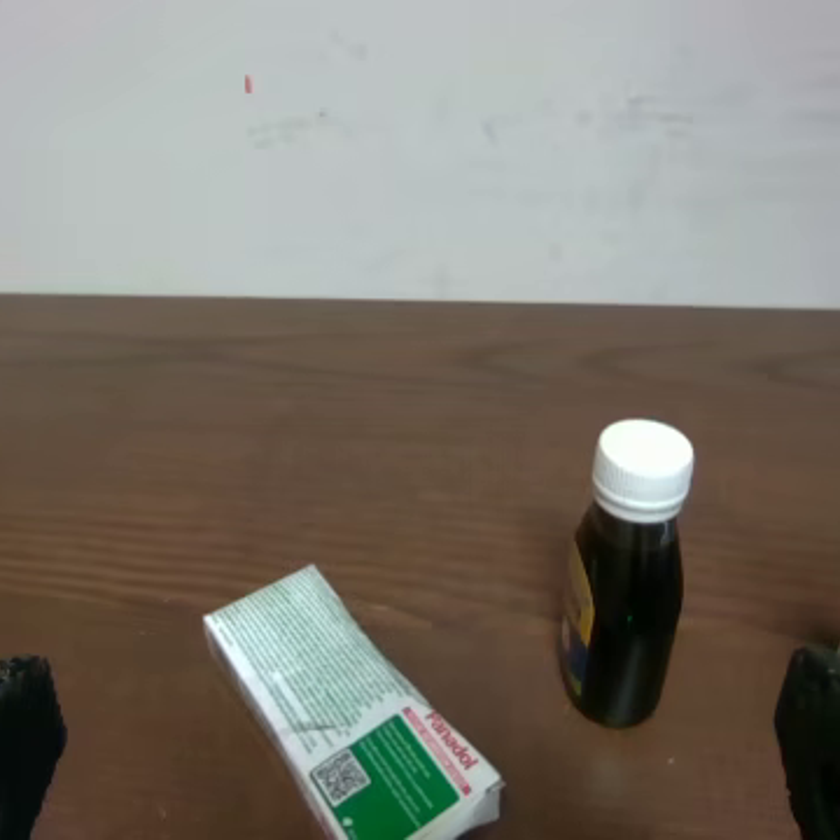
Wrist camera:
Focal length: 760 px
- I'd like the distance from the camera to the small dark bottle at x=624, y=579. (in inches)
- 9.6 inches.
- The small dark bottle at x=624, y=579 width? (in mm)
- 38 millimeters.
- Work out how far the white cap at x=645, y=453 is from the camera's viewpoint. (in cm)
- 23.1 centimeters.
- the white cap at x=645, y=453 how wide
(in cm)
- 2.9 centimeters.
